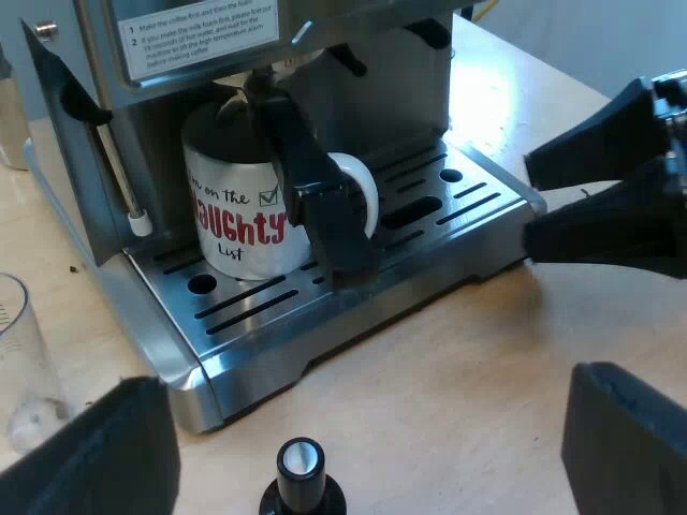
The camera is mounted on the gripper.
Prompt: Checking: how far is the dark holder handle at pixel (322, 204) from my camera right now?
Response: Roughly 278 mm

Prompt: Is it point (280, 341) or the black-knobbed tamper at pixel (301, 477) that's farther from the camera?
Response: Point (280, 341)

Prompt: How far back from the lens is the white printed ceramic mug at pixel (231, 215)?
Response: Roughly 391 mm

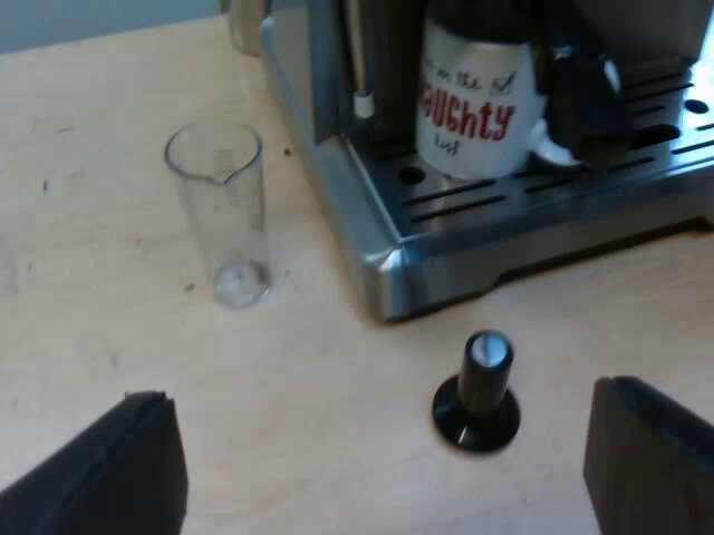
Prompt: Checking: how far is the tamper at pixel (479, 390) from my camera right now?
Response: Roughly 346 mm

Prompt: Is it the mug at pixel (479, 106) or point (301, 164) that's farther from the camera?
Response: Point (301, 164)

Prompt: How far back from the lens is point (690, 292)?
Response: Roughly 451 mm

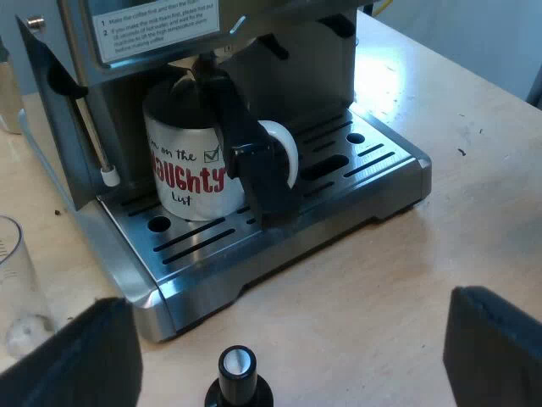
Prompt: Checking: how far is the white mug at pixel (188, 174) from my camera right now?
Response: Roughly 393 mm

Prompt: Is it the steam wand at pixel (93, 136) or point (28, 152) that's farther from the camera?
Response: Point (28, 152)

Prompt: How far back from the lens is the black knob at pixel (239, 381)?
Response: Roughly 324 mm

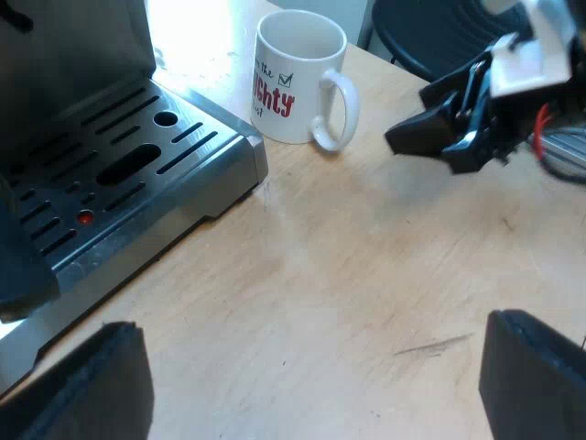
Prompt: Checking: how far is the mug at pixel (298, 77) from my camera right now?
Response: Roughly 473 mm

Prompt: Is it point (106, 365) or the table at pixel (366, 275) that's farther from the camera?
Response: The table at pixel (366, 275)

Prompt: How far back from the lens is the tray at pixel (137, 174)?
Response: Roughly 401 mm

